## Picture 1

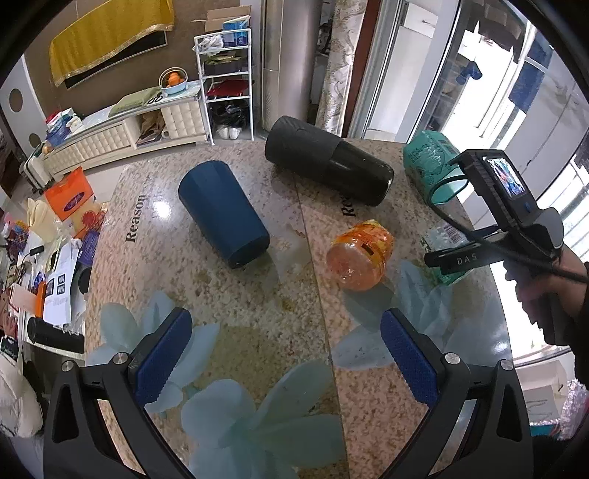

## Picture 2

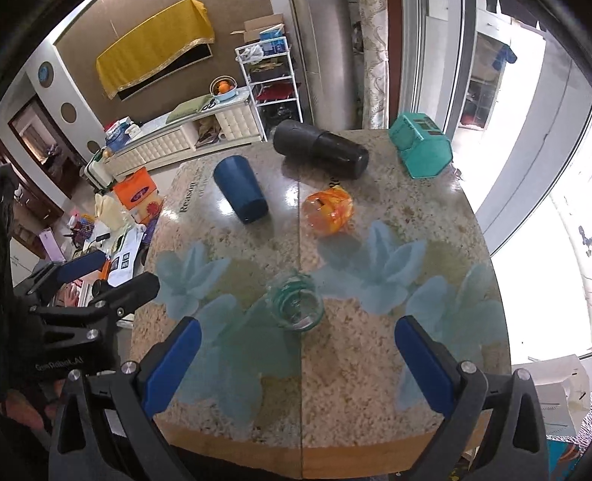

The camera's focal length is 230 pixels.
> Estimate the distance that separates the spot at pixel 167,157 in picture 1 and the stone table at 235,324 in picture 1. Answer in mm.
That's roughly 320 millimeters.
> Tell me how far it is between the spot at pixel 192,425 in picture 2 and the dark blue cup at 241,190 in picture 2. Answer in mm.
Estimated: 386 millimeters.
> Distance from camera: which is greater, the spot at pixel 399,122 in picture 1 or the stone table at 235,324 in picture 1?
I think the spot at pixel 399,122 in picture 1.
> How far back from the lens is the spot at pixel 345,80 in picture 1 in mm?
That's 1057 millimeters.
